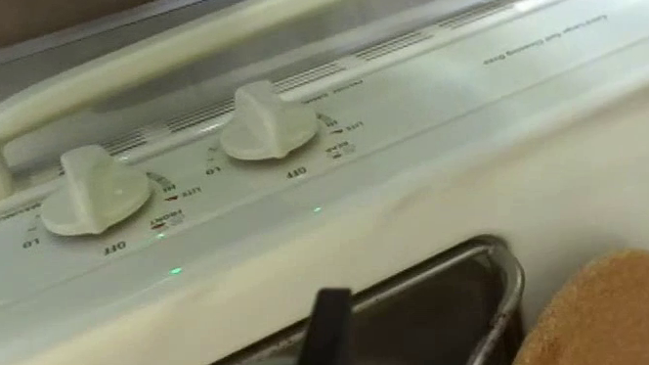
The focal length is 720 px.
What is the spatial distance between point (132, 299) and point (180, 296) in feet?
0.062

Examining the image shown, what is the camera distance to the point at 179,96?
0.444m

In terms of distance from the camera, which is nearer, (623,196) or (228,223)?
(228,223)

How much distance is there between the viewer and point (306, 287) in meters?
0.332

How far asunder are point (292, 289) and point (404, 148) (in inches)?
3.46

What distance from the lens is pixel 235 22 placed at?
1.415ft

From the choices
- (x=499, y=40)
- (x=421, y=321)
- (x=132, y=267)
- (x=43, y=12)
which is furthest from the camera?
(x=43, y=12)

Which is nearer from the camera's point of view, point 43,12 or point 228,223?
point 228,223

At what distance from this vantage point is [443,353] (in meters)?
0.384

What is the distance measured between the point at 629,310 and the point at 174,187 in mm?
251

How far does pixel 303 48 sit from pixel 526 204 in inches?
7.28

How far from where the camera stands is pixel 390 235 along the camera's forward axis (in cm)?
34.0

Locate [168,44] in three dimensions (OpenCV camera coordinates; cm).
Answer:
(-8.6, -7.6, 42.2)

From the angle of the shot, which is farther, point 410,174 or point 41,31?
point 41,31

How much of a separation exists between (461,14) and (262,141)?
19.0 cm

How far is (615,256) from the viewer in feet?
1.187

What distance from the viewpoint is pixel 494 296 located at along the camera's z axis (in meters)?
0.378

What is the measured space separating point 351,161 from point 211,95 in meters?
0.129

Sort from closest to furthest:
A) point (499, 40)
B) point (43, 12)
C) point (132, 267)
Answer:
point (132, 267) < point (499, 40) < point (43, 12)

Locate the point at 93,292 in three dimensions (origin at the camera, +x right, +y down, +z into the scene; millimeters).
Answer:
(-96, 46, 309)

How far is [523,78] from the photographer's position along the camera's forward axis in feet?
1.266

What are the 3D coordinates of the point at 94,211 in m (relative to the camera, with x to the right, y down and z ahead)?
(-0.102, 0.014, 0.334)

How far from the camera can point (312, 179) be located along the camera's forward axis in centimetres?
34.5
